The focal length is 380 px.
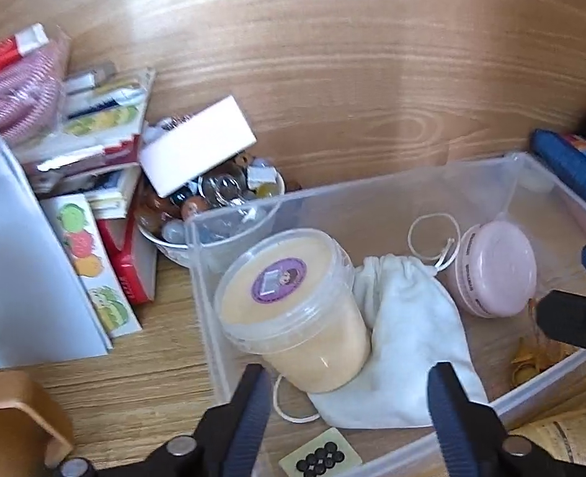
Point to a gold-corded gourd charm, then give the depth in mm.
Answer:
(527, 358), 189 mm

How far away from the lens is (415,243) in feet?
0.92

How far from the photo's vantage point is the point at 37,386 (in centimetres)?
12.8

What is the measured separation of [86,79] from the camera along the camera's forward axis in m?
0.20

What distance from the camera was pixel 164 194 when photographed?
0.23m

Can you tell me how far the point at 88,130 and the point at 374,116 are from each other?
23.1cm

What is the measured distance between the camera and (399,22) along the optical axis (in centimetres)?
26.5

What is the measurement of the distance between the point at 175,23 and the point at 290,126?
0.13 m

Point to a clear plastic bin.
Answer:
[555, 177]

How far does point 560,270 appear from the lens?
23.7 cm

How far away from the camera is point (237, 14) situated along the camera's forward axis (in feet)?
0.80

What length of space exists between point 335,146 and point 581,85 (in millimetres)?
301

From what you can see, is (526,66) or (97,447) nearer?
(97,447)

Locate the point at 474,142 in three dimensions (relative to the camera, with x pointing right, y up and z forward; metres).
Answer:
(0.182, 0.102, 0.350)

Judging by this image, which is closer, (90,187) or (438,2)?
(90,187)

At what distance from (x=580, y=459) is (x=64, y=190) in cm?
31.1

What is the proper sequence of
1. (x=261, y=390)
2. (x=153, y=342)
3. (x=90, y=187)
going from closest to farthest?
(x=261, y=390), (x=90, y=187), (x=153, y=342)

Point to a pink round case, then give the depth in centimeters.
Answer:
(492, 279), 19.9 centimeters

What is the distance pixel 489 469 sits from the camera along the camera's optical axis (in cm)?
5.8

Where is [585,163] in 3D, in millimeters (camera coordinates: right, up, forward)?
(279, 83, 288)

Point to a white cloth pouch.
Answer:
[407,345]
